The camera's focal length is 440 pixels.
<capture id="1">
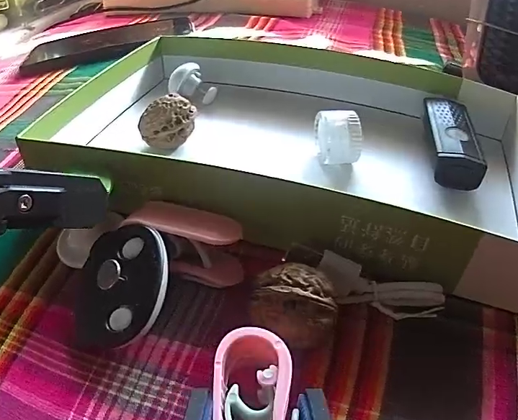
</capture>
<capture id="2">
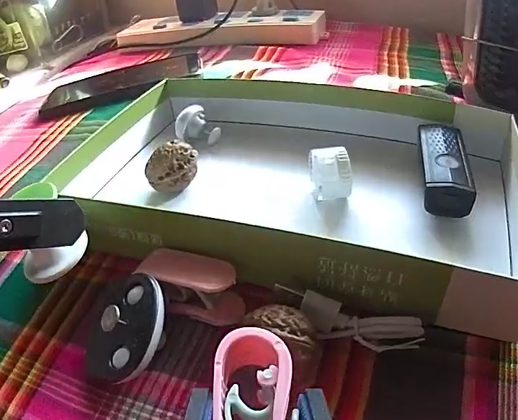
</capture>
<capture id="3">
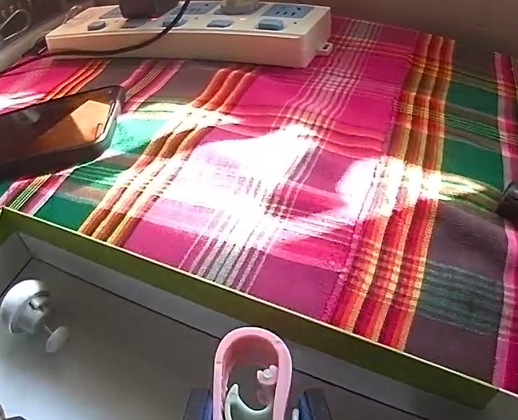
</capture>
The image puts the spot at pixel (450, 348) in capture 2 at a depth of 15.9 cm.
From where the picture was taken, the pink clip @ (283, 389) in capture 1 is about 10.8 cm away.
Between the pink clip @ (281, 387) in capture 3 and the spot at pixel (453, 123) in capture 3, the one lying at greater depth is the spot at pixel (453, 123) in capture 3.
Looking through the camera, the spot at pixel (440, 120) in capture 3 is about 25.6 cm away.
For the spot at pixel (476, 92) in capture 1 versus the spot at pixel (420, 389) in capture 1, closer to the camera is the spot at pixel (420, 389) in capture 1.
